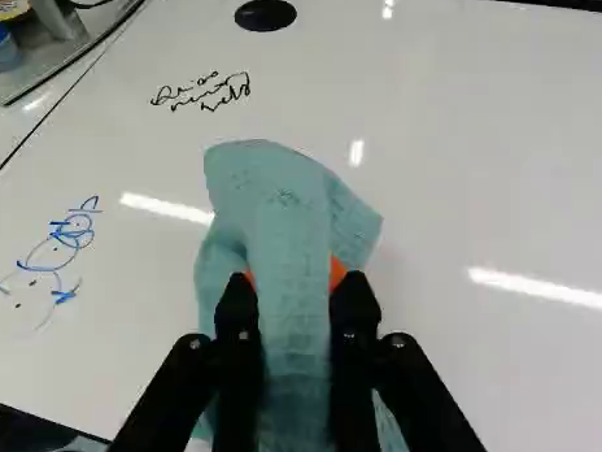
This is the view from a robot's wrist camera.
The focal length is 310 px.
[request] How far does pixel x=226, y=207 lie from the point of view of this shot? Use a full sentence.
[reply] The range from the camera to pixel x=226, y=207 is 6.1 inches.
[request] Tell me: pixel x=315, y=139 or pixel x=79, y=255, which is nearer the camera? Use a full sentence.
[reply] Between pixel x=315, y=139 and pixel x=79, y=255, the one closer to the camera is pixel x=79, y=255.
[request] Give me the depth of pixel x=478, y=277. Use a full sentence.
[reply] The depth of pixel x=478, y=277 is 9.4 inches.
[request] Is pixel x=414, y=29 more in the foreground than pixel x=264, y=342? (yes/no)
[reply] No.
